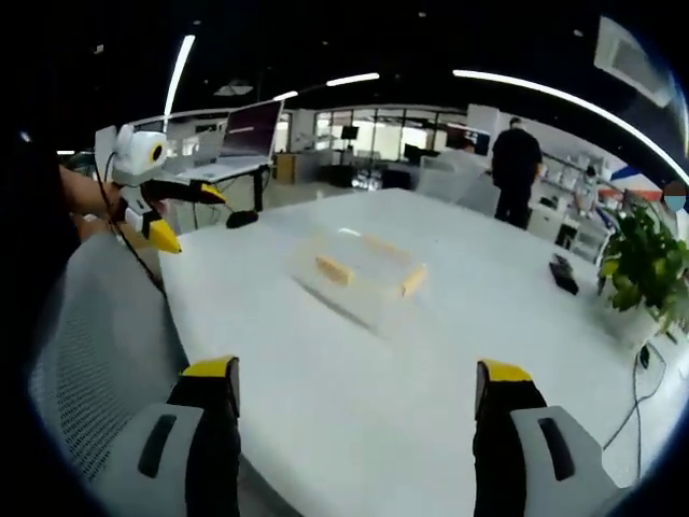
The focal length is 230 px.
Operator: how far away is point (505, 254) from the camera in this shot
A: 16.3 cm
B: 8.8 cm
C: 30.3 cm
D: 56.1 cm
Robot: D: 56.1 cm
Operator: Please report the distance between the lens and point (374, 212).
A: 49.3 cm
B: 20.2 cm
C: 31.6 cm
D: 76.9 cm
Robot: D: 76.9 cm
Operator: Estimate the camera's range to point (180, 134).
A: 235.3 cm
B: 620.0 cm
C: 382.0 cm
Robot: C: 382.0 cm
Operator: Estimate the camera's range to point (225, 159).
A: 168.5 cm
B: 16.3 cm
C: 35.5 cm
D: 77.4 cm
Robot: D: 77.4 cm
